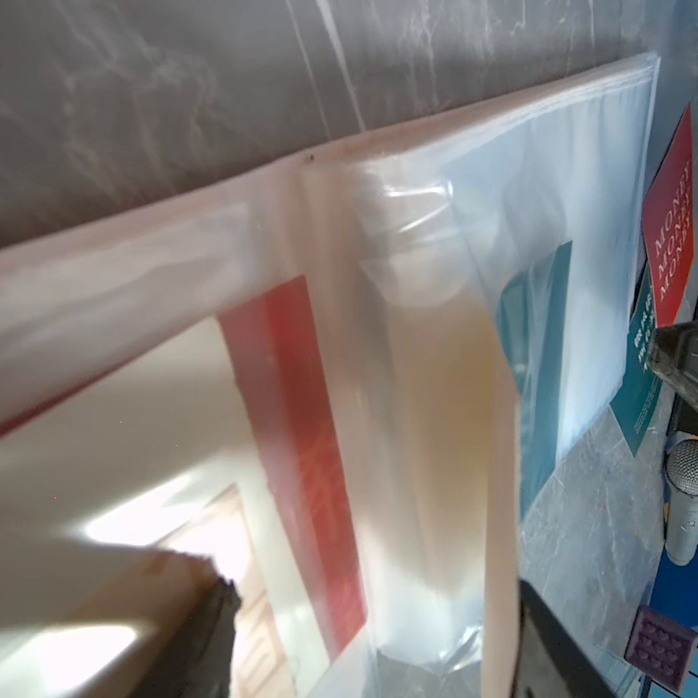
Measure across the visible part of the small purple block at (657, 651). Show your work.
True size ~ 6.0 cm
Edges: (646, 673), (675, 621)
Size in pixels = sqrt((675 - 646)**2 + (673 - 621)**2) = 60 px
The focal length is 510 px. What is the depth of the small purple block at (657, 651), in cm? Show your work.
Depth = focal length * true size / size in pixels = 510 * 6.0 / 60 = 51.0 cm
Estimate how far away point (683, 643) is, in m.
0.533
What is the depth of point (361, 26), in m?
0.115
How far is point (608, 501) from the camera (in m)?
0.370
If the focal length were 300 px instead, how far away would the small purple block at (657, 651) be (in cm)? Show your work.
Depth = focal length * true size / size in pixels = 300 * 6.0 / 60 = 30.0 cm
